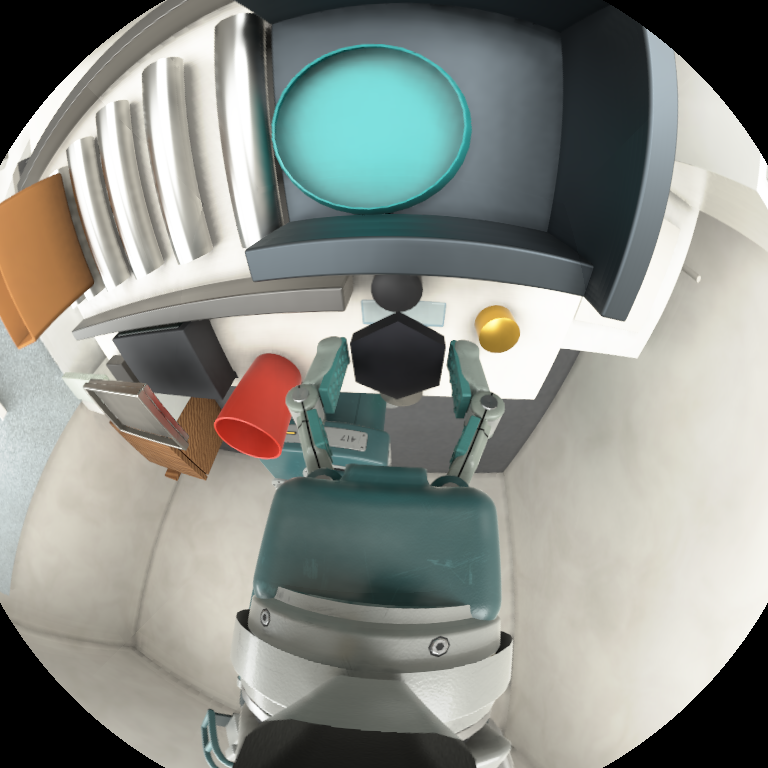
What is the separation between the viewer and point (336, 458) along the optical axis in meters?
0.478

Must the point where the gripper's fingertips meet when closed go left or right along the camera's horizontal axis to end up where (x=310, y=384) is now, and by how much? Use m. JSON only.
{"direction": "left", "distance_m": 0.035}

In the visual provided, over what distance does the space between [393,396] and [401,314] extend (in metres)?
0.044

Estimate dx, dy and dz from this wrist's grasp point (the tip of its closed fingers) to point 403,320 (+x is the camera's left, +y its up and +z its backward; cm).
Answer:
(-0.2, 1.6, 1.3)

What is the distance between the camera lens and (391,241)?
0.106 m

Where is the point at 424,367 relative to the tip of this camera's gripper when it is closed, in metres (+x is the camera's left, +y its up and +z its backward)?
(-0.012, -0.003, 0.002)

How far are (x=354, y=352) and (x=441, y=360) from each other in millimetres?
39

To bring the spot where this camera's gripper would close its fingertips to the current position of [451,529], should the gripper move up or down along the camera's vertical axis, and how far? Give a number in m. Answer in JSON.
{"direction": "down", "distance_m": 0.042}

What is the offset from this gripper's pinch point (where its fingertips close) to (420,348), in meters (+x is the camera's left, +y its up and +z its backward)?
(-0.009, 0.005, 0.009)

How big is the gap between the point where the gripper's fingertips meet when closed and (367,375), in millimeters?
16

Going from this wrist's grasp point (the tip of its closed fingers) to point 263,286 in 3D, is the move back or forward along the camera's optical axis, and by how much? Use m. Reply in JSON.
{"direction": "forward", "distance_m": 0.060}

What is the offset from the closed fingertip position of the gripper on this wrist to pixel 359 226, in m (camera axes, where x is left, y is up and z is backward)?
(0.019, 0.072, -0.002)

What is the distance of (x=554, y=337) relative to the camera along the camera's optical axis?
21.6 centimetres

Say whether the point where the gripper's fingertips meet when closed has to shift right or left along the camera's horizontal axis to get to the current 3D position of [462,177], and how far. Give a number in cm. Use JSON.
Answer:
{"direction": "right", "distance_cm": 4.2}

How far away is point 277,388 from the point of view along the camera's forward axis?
23.7 cm

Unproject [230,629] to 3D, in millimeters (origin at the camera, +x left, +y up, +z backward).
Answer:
(1265, -2024, -1256)

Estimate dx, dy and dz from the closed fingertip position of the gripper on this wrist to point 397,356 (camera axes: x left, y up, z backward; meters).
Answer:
(0.000, 0.001, 0.006)

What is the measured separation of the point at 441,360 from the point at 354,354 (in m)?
0.039

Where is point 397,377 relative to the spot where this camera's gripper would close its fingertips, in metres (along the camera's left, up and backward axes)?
(0.000, -0.007, -0.003)

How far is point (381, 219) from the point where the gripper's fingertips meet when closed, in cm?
8.6
